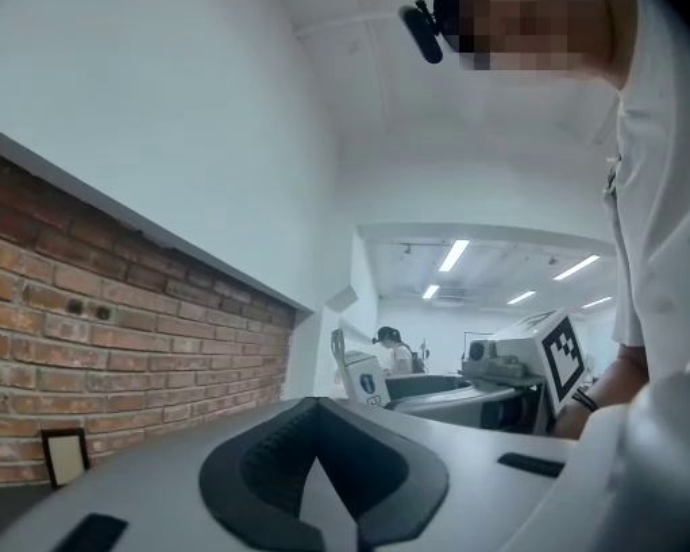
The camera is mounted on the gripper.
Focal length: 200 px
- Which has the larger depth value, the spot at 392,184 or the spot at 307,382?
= spot at 392,184
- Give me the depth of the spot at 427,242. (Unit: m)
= 3.44
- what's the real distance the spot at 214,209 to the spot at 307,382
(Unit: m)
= 1.10
